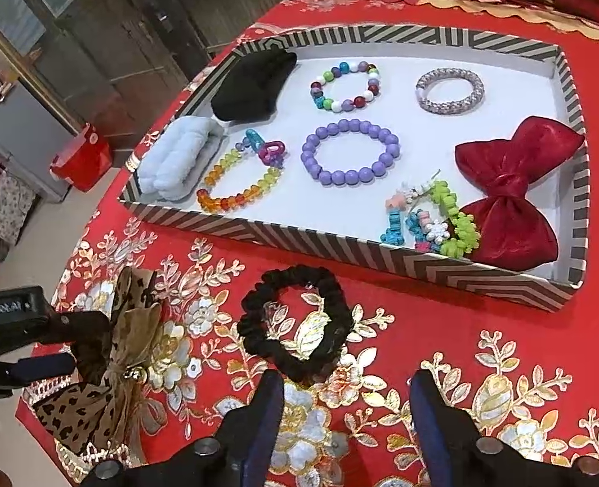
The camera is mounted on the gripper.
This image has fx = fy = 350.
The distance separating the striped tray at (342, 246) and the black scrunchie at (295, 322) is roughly 54 millimeters.
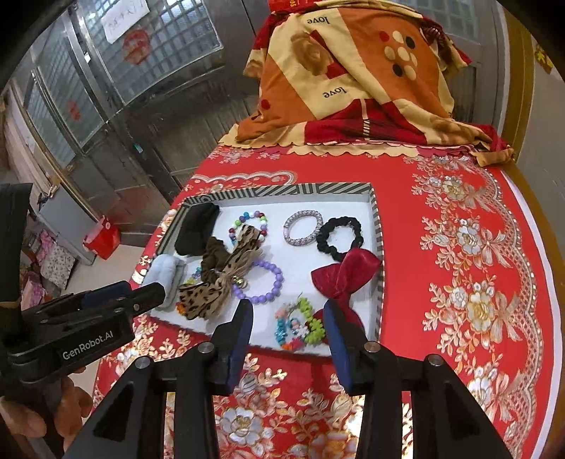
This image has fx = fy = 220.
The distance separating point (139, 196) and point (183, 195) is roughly 1200 millimeters.
